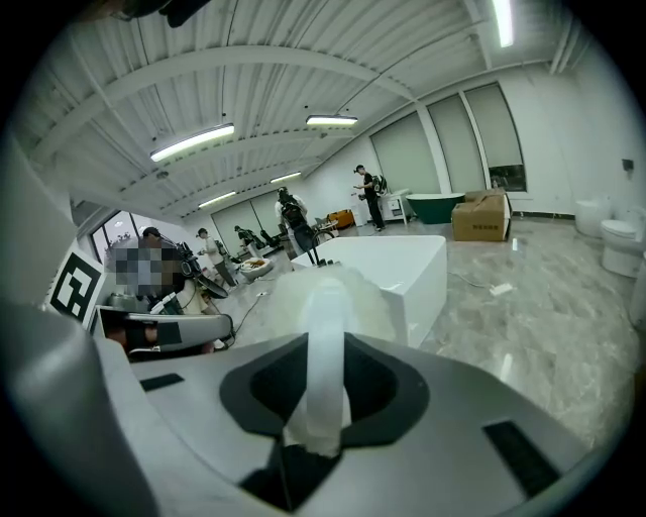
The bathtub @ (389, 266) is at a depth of 1.48 m.
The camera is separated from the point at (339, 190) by 5.32 m.
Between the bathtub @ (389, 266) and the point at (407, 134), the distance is 3.54 m.
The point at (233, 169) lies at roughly 3.25 m from the camera.
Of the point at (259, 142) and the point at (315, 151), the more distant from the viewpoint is the point at (315, 151).
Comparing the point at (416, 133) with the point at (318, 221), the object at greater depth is the point at (318, 221).
